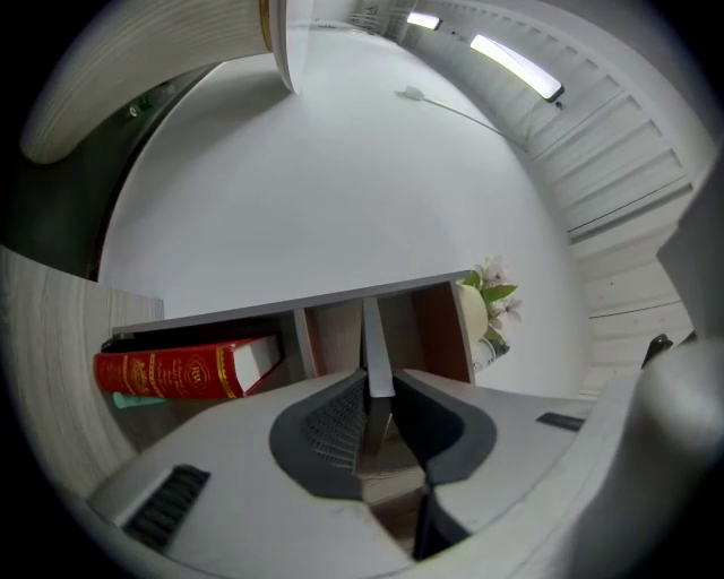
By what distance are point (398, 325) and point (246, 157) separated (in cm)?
57.9

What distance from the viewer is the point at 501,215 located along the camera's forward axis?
489 mm

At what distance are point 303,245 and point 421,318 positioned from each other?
277 mm

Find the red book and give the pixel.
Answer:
(182,370)

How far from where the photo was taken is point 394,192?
399mm

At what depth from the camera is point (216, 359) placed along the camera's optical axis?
117 mm

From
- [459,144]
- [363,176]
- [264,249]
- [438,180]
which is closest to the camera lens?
[264,249]

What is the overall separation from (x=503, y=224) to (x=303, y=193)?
0.630 m

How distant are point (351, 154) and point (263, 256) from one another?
1.182 ft

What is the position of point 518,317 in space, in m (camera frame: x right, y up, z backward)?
(0.313, -0.061, -0.288)

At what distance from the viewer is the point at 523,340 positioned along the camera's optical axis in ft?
1.321

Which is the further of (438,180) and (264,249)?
(438,180)

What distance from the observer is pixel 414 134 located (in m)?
0.484

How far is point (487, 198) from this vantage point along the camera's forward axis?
487 mm

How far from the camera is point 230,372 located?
0.377 feet

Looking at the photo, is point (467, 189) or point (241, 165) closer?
point (241, 165)

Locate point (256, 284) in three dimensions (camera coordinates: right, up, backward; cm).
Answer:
(-21.8, 0.7, -29.4)

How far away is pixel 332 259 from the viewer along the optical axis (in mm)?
332
